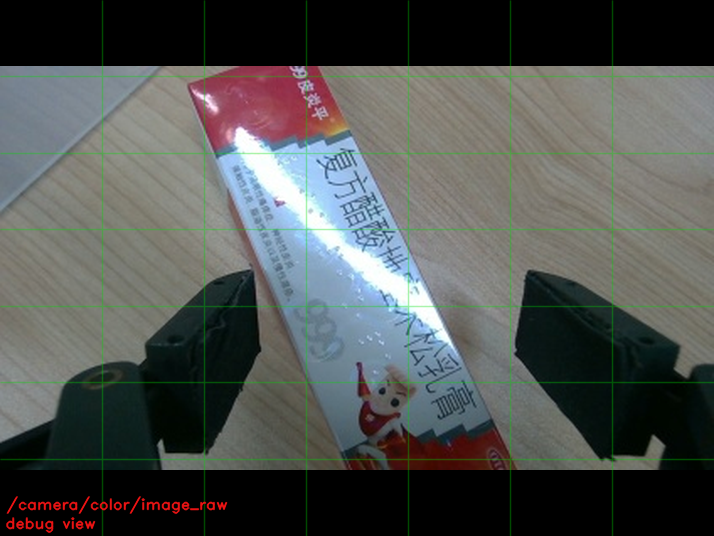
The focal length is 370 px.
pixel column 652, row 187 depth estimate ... 140 millimetres
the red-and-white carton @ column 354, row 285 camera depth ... 100 millimetres
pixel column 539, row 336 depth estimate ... 86 millimetres
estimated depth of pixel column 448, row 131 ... 138 millimetres
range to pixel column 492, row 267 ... 130 millimetres
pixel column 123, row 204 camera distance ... 125 millimetres
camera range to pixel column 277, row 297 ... 99 millimetres
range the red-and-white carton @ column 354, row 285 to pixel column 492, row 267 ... 58 millimetres
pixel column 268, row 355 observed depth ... 119 millimetres
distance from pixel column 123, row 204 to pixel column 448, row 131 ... 120 millimetres
